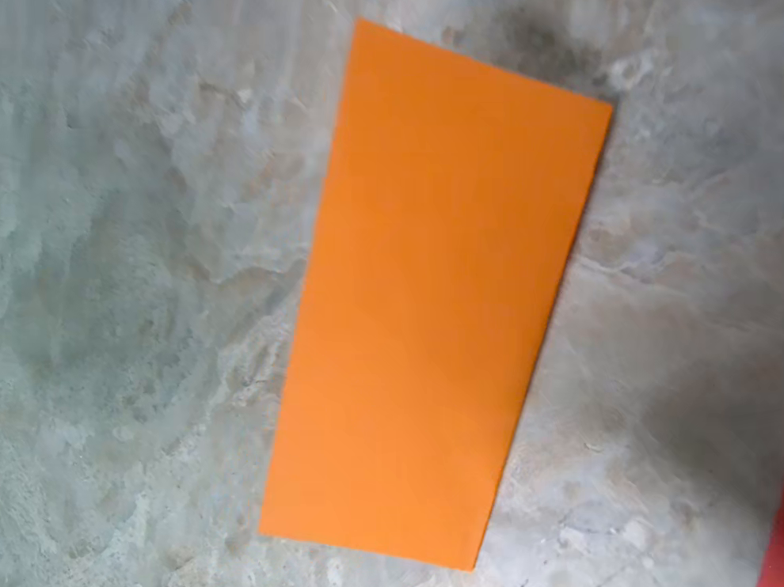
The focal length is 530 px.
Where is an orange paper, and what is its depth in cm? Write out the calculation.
Pixel: (465, 148)
Edges: (363, 549), (485, 65)
Span in the image = sqrt((485 - 363)^2 + (549 - 65)^2) = 499 px
Real span ≈ 11.4 cm
Distance = focal length * real span / span in the image = 530 * 11.4 / 499 = 12.1 cm
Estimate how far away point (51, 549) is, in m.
0.28
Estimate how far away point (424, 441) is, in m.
0.14
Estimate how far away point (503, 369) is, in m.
0.13
